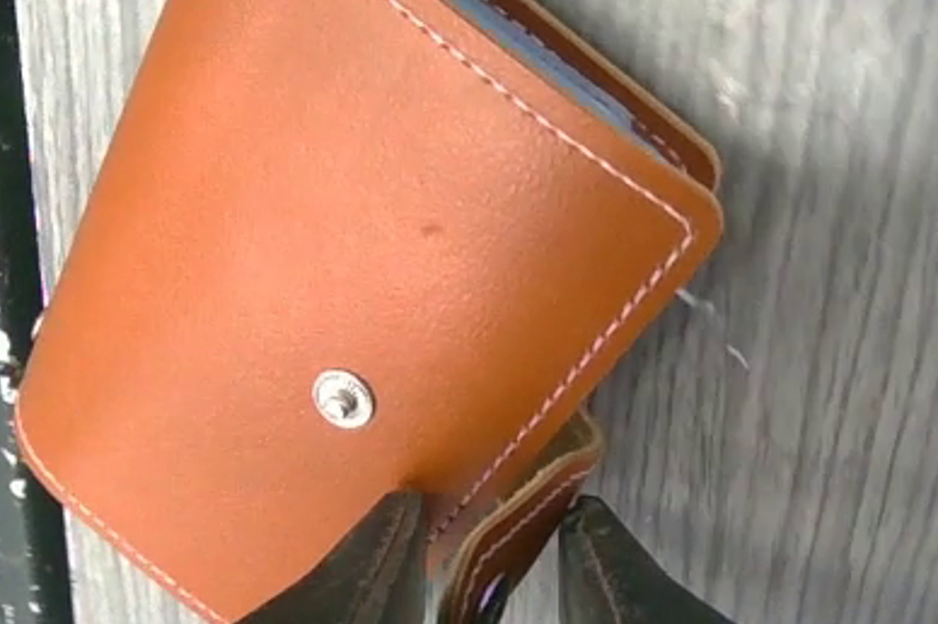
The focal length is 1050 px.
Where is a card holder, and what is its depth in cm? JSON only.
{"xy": [402, 221], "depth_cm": 12.4}
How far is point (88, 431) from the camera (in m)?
0.156
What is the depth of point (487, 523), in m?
0.131
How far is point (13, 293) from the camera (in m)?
0.192
